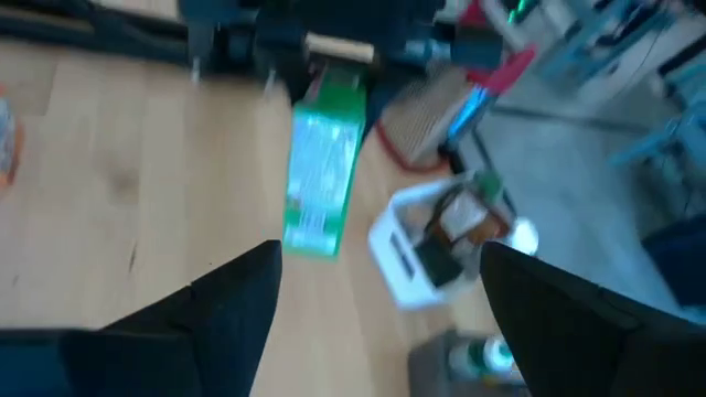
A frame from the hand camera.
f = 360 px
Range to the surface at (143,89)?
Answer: 46.7 centimeters
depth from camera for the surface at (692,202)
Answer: 247.7 centimeters
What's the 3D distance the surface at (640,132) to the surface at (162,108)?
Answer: 410.4 centimeters
